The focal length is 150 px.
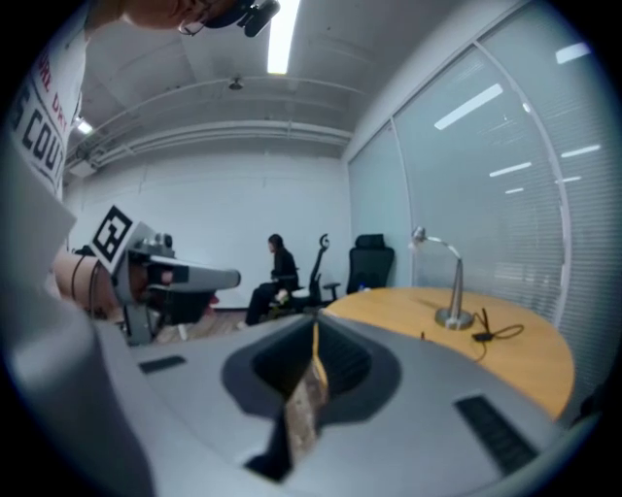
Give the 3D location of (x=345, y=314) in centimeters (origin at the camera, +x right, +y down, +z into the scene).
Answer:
(13.5, 31.3, 59.8)

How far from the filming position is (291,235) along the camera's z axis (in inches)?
87.31

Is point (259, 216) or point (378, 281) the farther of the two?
point (259, 216)

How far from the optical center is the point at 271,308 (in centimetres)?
191.7

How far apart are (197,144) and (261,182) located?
5.025 ft

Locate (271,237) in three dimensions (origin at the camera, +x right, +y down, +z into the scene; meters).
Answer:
(-0.524, -0.083, 1.726)

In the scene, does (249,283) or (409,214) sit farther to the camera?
(249,283)

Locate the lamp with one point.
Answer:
(457, 298)

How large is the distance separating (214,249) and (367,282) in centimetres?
218.0

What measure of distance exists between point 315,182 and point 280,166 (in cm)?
63.9

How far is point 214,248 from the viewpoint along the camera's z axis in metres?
1.97

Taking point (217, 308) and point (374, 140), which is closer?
point (374, 140)

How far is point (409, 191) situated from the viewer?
44.71 inches

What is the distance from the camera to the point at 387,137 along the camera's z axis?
50.84 inches

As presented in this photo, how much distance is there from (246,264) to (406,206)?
217.5 cm

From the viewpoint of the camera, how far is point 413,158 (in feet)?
3.38

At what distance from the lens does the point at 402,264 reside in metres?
1.29

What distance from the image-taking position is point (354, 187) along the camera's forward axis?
211.4 cm
